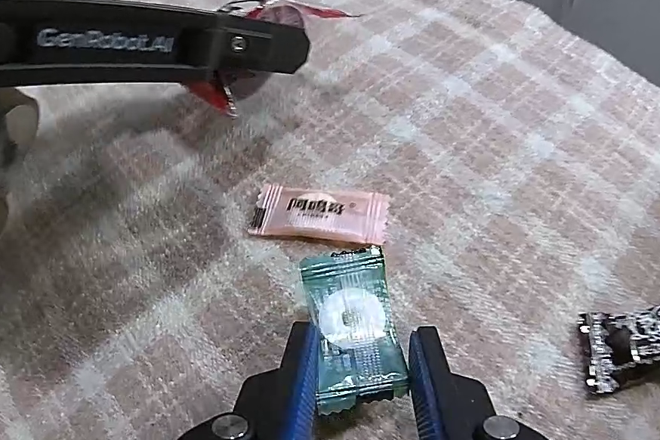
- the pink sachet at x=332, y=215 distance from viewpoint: 16.3 centimetres
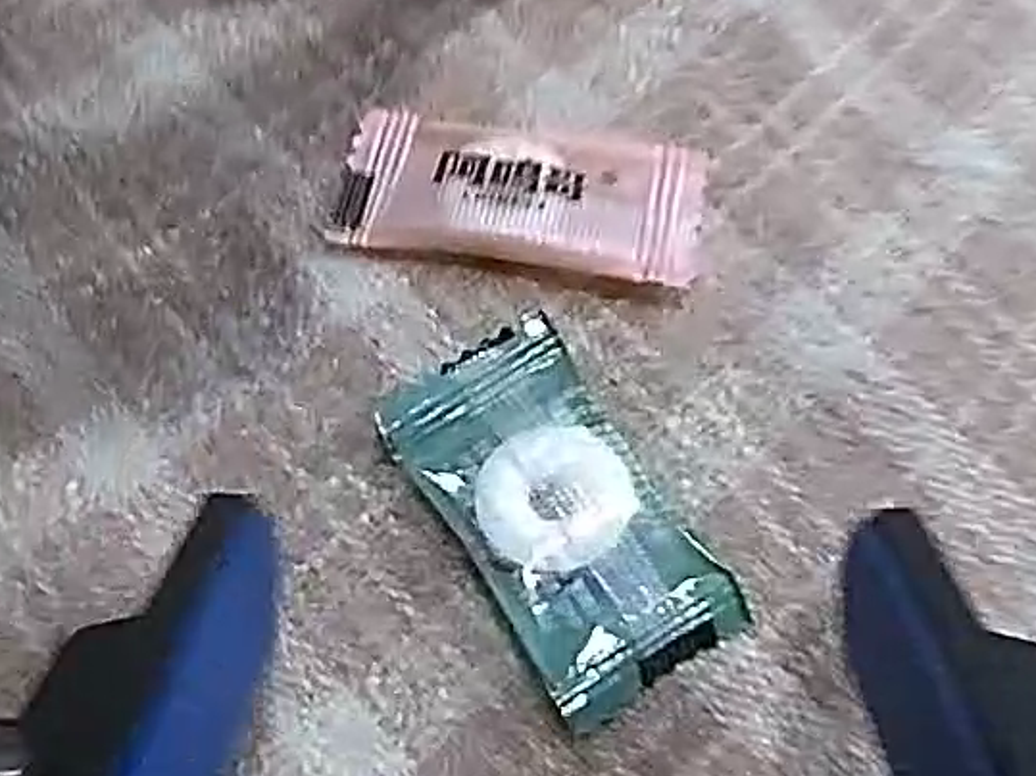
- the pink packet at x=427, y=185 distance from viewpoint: 15.7 centimetres
